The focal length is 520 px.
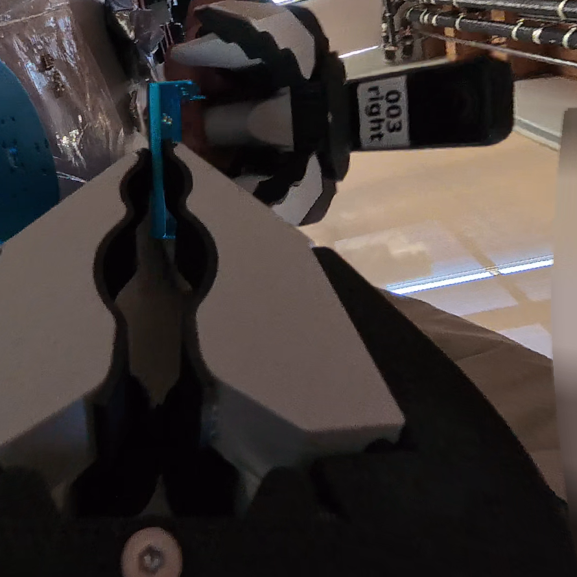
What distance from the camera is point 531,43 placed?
4.47 metres

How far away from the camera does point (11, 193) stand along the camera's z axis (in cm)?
17.0

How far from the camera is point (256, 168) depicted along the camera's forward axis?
27.4 cm

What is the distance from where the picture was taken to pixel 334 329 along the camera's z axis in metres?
0.09

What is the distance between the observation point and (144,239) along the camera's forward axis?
14.49 inches

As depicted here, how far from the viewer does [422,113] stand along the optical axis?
296 millimetres

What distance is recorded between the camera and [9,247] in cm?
8.6

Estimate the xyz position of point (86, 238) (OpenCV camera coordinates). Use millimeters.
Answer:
(-37, -10, 91)

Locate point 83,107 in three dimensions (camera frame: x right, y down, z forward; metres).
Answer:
(-0.118, -0.106, 0.274)

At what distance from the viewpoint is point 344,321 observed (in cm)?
8.7

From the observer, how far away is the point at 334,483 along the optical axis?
68 millimetres
